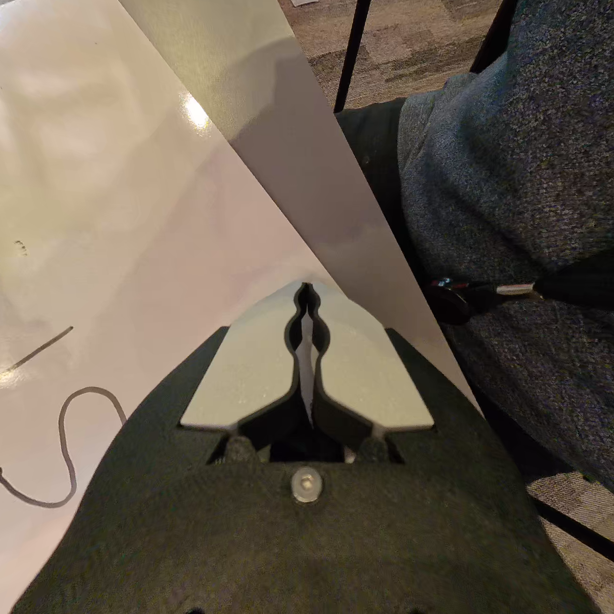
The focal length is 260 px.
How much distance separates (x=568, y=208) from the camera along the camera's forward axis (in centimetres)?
12.1

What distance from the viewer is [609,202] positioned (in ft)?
0.365

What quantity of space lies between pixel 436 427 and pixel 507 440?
246 mm

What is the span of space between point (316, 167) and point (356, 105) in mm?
1240

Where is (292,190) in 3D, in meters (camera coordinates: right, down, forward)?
(-0.009, -0.072, 0.158)

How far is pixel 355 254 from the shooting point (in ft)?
0.507

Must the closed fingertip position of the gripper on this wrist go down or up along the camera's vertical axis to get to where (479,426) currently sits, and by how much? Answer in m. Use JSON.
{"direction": "down", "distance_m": 0.040}

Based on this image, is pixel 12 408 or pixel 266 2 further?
pixel 266 2

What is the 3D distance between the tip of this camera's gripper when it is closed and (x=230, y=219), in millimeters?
61

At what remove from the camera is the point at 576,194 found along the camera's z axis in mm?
119

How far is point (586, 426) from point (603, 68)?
163 mm

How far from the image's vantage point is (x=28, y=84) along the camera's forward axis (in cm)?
15.2

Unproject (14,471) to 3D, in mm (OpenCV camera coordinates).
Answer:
(-133, 75, 117)

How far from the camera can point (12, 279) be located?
0.132 meters

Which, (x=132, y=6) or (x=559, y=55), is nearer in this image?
(x=559, y=55)

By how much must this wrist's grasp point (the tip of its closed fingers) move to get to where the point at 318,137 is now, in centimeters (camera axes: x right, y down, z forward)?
(0.7, -10.0, 2.4)

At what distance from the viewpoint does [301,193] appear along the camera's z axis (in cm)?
15.8

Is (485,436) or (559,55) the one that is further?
(559,55)

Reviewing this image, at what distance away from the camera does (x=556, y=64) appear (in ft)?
0.364

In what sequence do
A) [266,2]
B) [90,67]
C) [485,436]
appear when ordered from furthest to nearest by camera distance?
[266,2]
[90,67]
[485,436]

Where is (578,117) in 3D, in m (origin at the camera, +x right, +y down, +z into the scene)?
(0.118, -0.082, 0.112)

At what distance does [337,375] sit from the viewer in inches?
3.00

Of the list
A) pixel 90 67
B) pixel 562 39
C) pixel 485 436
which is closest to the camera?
pixel 485 436

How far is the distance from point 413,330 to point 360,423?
9.9 centimetres

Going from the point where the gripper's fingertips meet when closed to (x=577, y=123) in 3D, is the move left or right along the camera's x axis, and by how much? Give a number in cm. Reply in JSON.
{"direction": "right", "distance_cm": 11.8}

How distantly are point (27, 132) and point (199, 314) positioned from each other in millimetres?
146

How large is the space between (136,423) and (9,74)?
0.231 m
